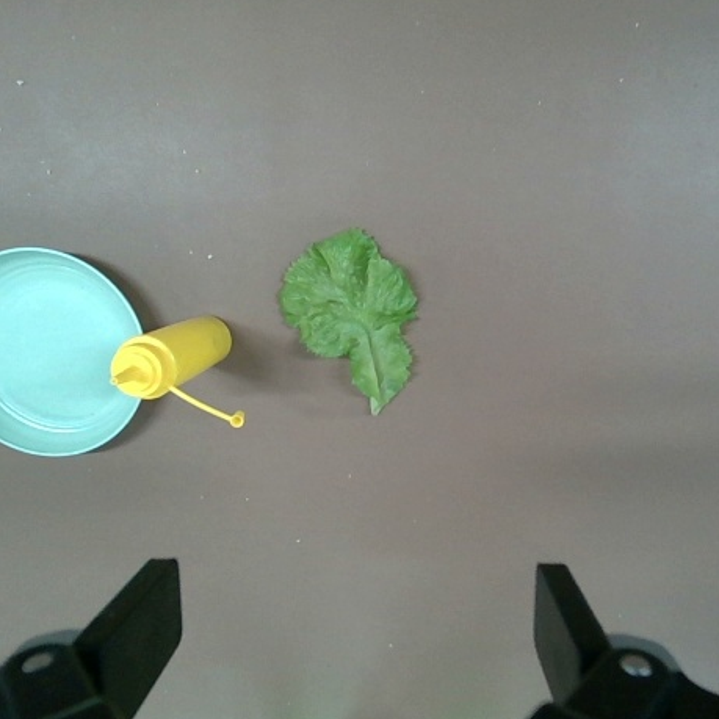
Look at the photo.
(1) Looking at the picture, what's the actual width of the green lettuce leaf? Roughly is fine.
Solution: about 6 inches
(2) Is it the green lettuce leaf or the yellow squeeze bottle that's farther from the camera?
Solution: the green lettuce leaf
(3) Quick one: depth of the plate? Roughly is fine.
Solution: about 23 inches
